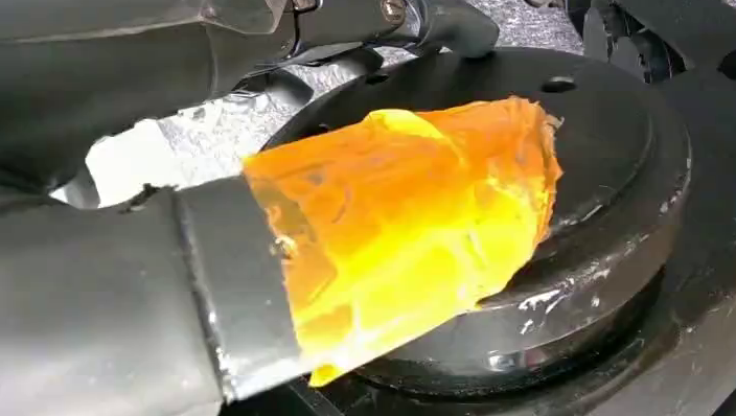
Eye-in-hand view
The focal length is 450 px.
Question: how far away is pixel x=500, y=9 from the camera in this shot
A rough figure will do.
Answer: 0.54 meters

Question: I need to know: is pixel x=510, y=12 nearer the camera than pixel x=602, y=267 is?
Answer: nope

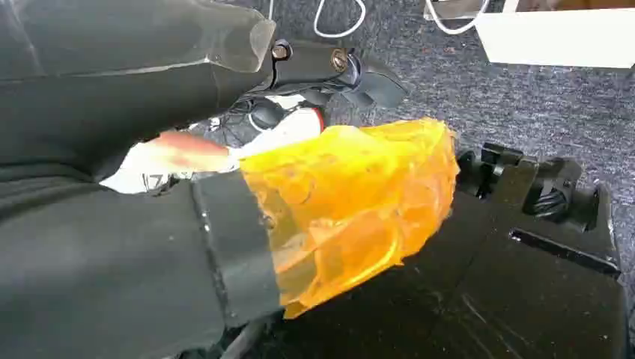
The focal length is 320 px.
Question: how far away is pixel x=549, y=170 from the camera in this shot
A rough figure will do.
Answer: 0.19 meters

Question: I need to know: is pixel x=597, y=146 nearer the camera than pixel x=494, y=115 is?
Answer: yep

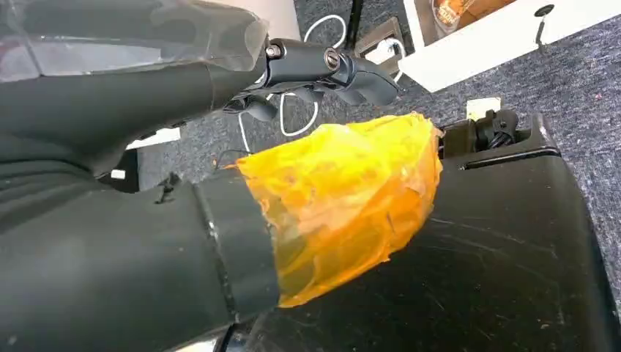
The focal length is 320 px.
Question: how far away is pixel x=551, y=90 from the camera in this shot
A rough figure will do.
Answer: 0.55 meters

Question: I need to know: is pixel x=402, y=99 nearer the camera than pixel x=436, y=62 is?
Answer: nope

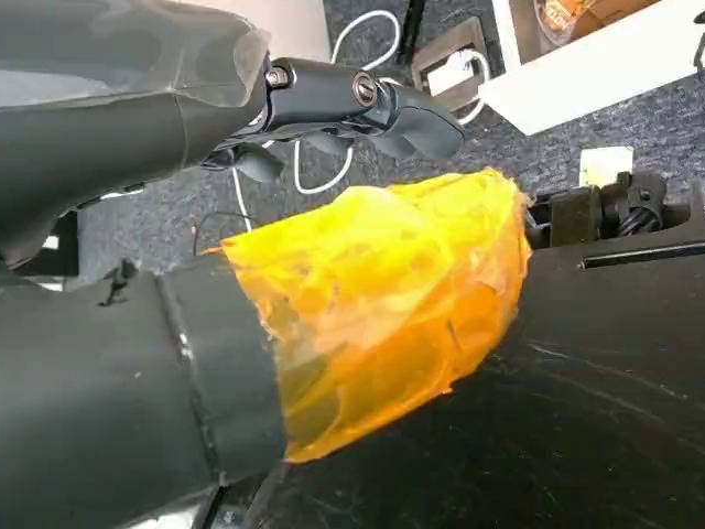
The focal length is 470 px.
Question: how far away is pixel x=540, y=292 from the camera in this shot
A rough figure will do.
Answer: 0.15 meters

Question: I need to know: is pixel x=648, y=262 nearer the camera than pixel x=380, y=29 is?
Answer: yep

